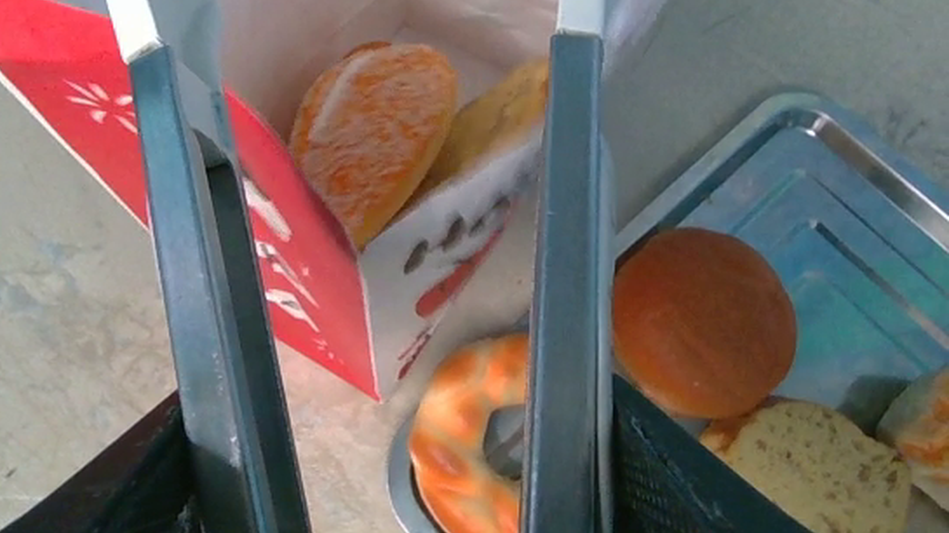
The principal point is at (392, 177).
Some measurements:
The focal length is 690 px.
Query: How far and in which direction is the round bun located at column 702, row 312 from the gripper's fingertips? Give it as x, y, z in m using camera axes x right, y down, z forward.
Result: [0.148, 0.033, 0.231]
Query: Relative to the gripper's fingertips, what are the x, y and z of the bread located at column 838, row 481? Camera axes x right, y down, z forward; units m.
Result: [0.210, 0.112, 0.225]
